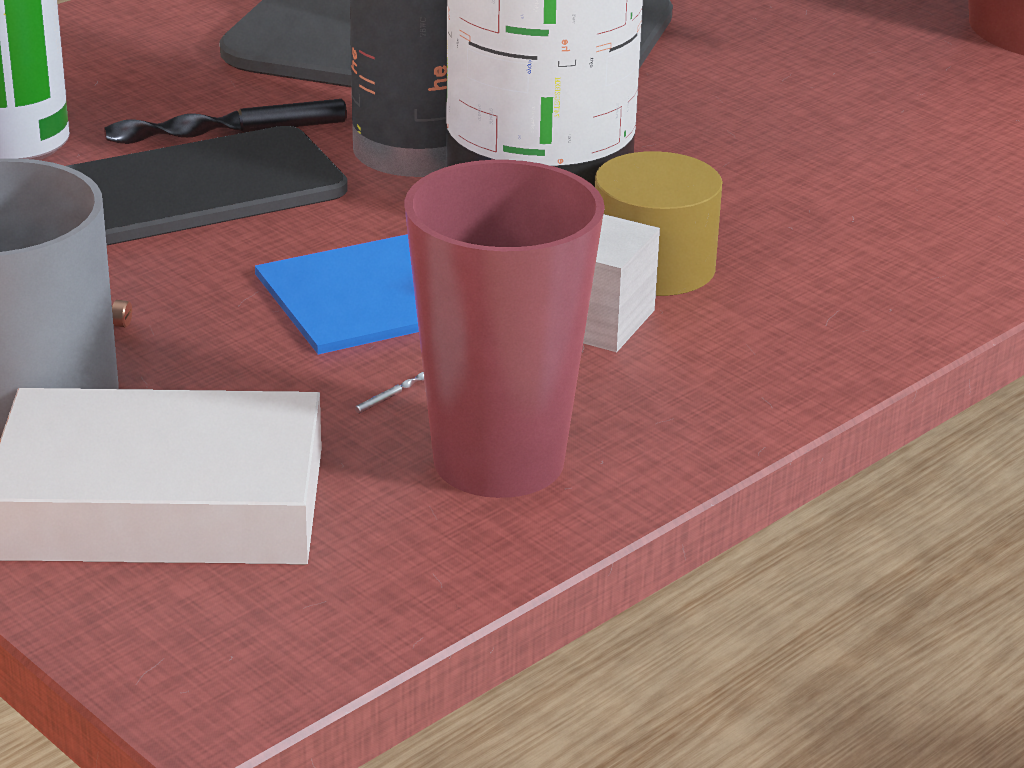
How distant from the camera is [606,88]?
3.197 ft

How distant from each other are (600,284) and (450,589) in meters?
0.18

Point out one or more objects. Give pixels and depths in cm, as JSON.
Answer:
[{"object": "tile", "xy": [346, 293], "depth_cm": 95.3}, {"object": "box", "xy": [159, 476], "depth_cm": 79.0}]

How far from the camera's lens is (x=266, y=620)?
0.76 metres

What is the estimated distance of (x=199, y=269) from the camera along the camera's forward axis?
977 mm

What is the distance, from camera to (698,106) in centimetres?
113.7

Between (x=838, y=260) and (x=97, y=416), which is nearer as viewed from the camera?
(x=97, y=416)

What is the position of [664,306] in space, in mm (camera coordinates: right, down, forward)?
(67, -34, 958)

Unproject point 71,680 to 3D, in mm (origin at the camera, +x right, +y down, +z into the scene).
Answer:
(-148, 100, 735)

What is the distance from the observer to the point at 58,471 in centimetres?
79.1

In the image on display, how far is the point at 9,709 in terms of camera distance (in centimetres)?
205.6

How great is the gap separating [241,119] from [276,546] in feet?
1.19

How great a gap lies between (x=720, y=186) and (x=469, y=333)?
0.706ft

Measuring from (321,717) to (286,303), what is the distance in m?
0.27

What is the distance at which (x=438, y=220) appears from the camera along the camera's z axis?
819mm

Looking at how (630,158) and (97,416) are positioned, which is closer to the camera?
(97,416)

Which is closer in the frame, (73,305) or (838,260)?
(73,305)

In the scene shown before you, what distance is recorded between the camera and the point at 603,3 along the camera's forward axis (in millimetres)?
951
